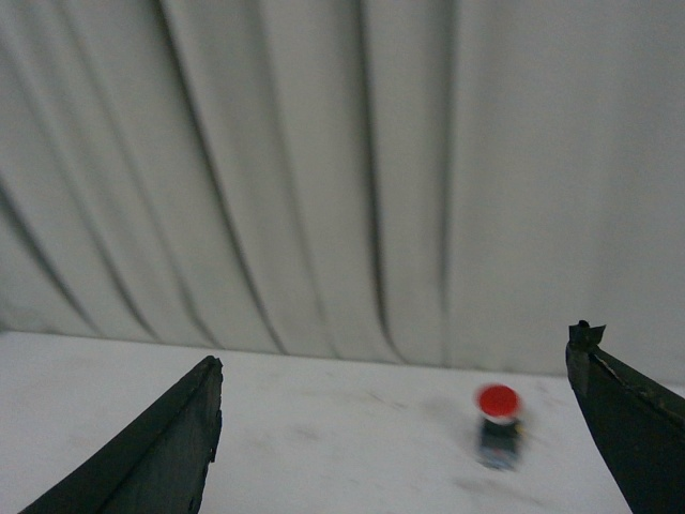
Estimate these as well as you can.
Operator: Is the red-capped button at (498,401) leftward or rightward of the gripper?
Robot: Right.
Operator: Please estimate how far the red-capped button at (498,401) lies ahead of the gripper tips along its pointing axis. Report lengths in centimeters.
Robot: 18.6 centimeters.
